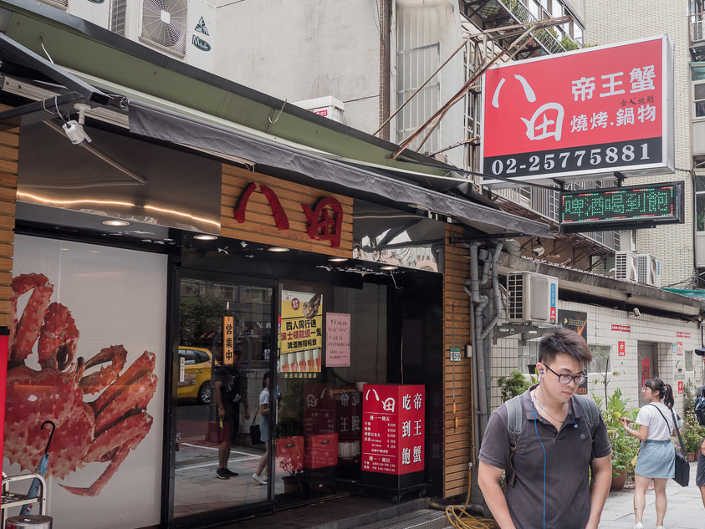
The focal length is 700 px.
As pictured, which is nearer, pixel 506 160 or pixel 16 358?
pixel 16 358

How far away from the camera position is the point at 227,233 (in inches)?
267

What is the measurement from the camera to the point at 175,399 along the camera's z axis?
294 inches

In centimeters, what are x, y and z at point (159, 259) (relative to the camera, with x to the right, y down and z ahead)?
(-203, -5, 751)

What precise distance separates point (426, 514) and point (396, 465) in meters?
0.72

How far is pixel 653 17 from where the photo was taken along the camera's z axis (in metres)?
24.3

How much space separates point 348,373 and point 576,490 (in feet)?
22.8

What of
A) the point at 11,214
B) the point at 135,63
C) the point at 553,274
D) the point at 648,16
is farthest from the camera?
the point at 648,16

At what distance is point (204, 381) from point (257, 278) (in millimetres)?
1365

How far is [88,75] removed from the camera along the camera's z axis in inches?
228

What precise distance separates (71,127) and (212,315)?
13.2 feet

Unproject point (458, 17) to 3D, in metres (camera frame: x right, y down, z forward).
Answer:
(1.62, -3.75, 10.79)

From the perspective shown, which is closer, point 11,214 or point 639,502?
point 11,214

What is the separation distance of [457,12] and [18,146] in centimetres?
752

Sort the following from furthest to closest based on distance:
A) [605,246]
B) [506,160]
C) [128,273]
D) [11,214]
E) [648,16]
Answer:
[648,16]
[605,246]
[506,160]
[128,273]
[11,214]

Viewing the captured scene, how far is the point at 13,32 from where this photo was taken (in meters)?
5.22

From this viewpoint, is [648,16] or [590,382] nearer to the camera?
[590,382]

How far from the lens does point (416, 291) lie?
31.9ft

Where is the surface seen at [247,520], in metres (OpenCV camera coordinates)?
(-1.21, 2.97, 8.12)

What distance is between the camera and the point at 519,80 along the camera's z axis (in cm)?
894

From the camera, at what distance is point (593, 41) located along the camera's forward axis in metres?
24.6

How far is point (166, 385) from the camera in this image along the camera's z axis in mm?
7464

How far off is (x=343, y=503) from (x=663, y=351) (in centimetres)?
1113
